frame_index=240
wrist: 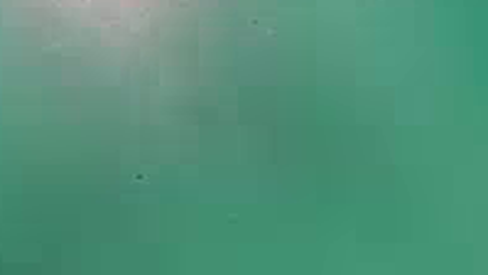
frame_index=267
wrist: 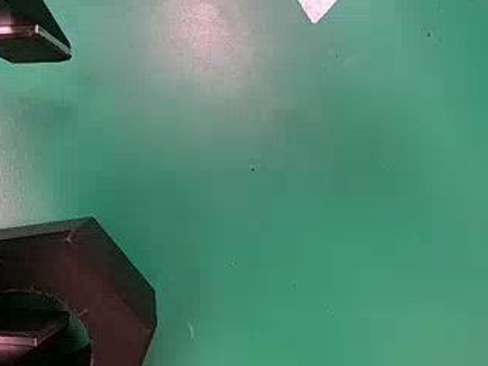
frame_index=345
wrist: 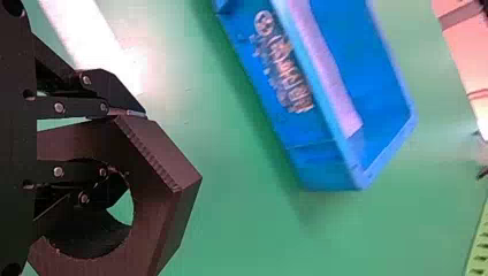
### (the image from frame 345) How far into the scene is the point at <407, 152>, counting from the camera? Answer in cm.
60.5 cm

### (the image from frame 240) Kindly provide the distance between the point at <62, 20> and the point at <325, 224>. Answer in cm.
15.1 cm

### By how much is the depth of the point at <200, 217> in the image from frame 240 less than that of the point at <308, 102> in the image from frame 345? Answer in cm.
8.2 cm

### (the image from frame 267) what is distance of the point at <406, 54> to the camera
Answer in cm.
22.1 cm

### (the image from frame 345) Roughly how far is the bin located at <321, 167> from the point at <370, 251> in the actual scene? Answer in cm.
25.2 cm

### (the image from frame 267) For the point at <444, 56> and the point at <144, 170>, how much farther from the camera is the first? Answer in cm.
5.4 cm

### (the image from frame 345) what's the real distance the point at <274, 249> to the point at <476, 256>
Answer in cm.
70.0 cm

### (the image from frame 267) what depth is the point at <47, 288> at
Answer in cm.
11.7 cm

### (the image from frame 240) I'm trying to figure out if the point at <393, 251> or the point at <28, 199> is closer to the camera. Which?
The point at <28, 199>

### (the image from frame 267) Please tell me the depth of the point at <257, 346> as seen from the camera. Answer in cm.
19.1 cm

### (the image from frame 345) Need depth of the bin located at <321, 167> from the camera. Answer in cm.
34.3 cm

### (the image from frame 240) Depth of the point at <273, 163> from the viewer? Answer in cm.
25.0 cm

